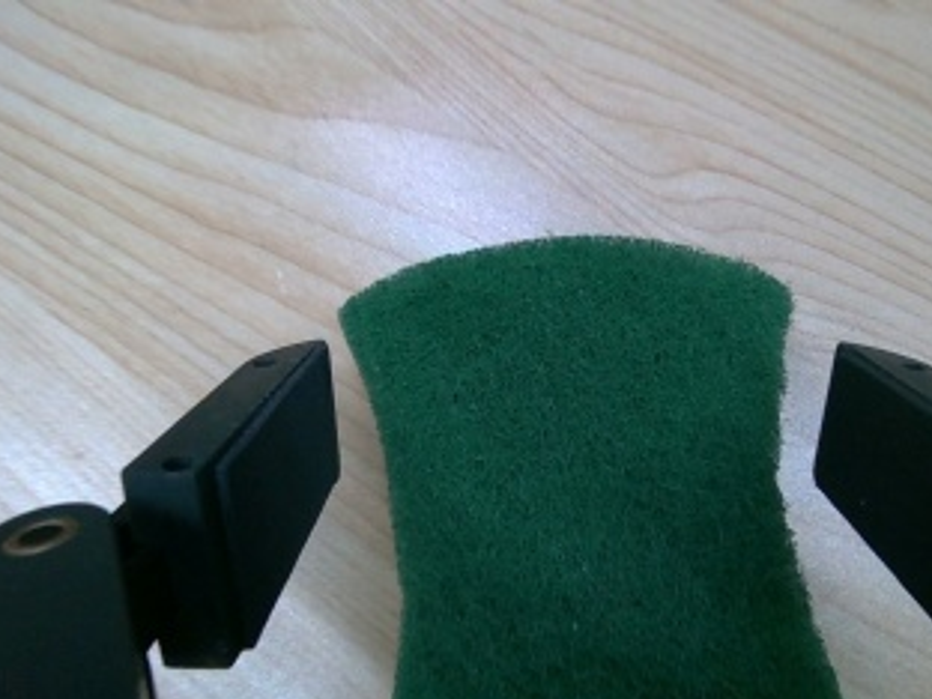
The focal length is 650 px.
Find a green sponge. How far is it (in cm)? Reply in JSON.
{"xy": [566, 356], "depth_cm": 10.5}
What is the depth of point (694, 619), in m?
0.09
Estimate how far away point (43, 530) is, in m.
0.06
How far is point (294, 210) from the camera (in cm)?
13.9
